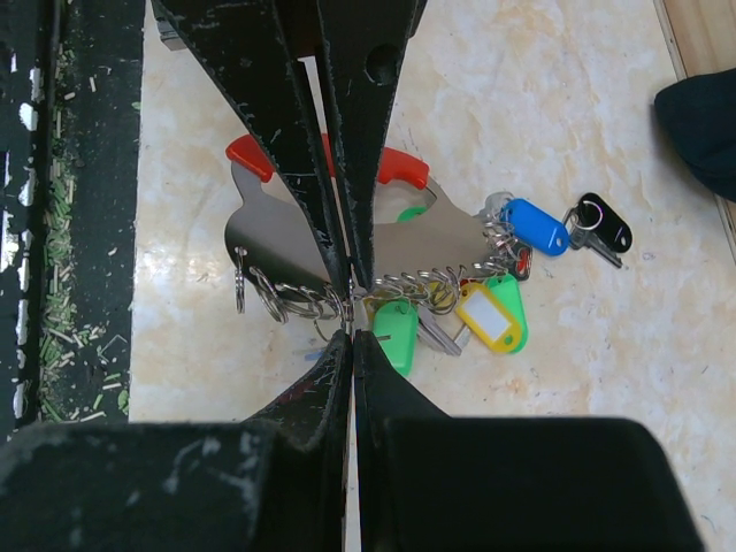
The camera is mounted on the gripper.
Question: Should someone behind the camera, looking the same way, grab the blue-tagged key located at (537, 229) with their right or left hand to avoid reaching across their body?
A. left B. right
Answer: B

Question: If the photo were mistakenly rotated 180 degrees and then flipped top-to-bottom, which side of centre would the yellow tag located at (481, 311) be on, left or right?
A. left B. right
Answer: A

